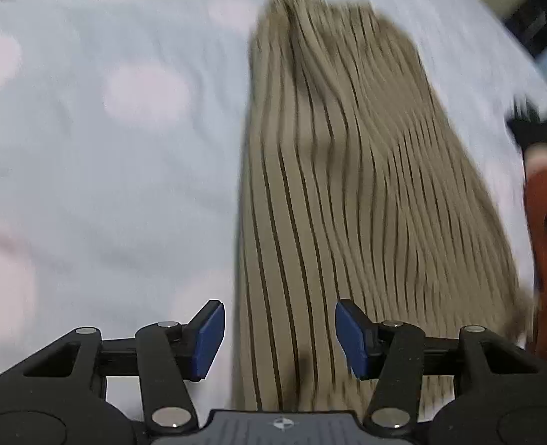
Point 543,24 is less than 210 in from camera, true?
Yes.
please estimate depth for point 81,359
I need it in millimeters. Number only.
77
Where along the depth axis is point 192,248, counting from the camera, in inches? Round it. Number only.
9
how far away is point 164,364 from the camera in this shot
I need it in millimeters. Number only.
80
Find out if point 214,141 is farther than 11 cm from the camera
Yes.
